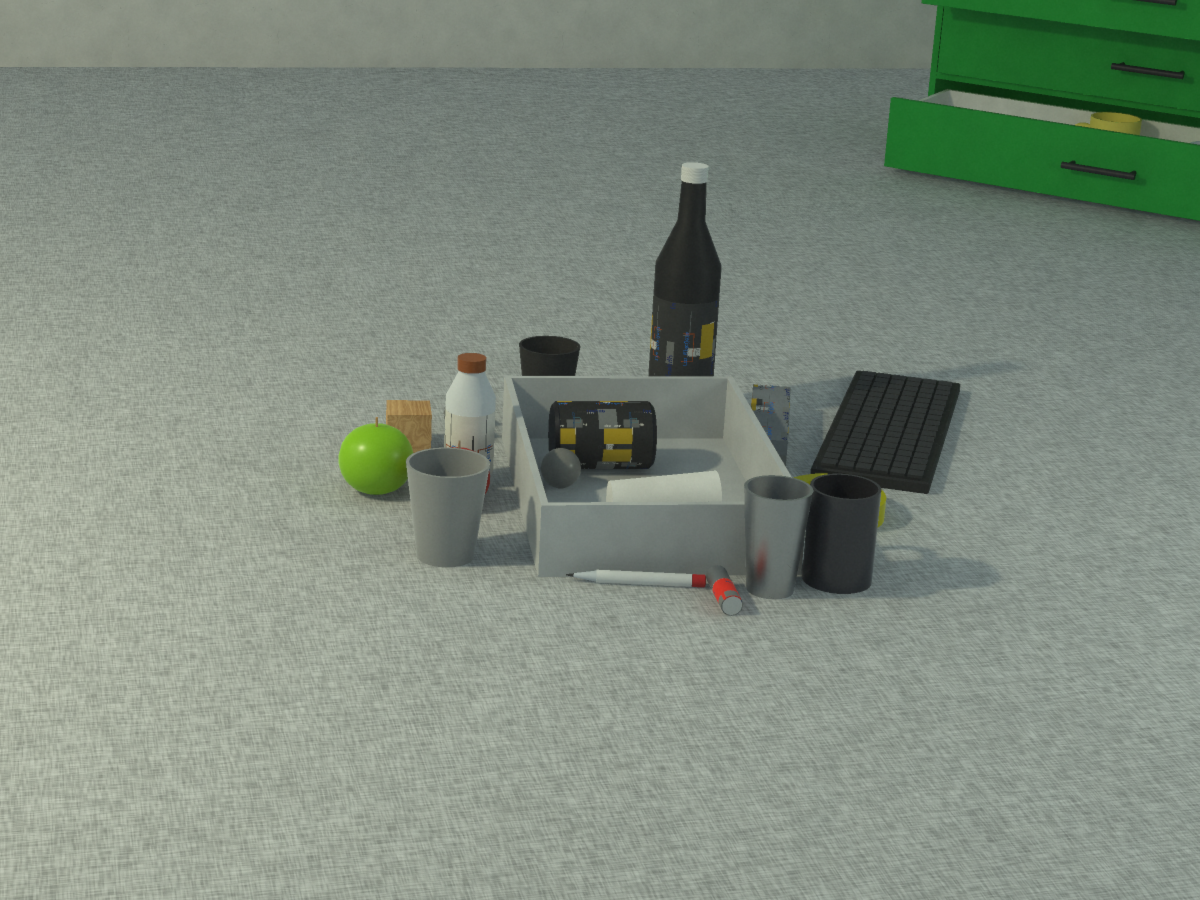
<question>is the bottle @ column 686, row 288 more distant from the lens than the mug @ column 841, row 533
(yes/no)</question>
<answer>yes</answer>
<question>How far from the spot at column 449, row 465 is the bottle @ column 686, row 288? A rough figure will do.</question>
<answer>approximately 0.4 m</answer>
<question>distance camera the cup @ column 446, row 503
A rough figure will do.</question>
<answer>approximately 2.0 m</answer>
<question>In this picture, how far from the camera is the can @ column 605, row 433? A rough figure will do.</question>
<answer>approximately 2.3 m</answer>
